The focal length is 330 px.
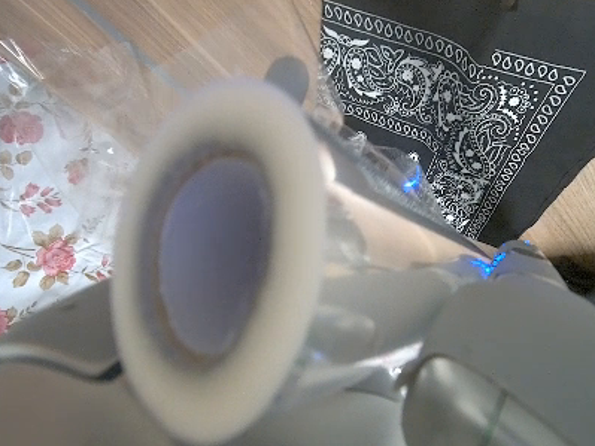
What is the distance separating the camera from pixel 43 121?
0.65 m

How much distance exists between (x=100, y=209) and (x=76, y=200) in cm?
3.9

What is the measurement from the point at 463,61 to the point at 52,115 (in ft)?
2.28

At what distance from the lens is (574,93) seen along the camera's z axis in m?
0.27

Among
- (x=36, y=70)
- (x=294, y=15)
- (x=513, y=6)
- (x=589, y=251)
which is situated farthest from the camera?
(x=36, y=70)

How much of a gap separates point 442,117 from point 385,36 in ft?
0.30

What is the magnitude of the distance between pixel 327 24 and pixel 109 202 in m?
0.56

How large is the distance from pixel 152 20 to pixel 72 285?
17.78 inches

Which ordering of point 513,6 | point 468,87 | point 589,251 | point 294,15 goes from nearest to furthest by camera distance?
1. point 513,6
2. point 468,87
3. point 294,15
4. point 589,251

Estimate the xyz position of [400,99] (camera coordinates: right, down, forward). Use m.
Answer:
(0.108, -0.117, 0.345)

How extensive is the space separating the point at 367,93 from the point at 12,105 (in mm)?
635

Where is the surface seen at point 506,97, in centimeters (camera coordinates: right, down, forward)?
(19.4, -10.6, 30.0)

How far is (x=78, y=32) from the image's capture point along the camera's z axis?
48.4 cm

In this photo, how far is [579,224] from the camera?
36.4 cm

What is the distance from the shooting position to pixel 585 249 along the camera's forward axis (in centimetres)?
38.6

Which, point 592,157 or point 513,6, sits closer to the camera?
point 513,6

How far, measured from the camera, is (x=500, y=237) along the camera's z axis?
1.403 ft

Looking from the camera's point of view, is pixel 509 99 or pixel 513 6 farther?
pixel 509 99

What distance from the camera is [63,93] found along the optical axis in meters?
0.62

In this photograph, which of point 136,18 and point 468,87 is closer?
point 468,87

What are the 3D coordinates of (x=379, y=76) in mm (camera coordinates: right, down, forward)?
(84, -134, 338)

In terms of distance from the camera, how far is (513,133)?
31.9 centimetres

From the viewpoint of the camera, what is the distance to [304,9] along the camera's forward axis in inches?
12.83
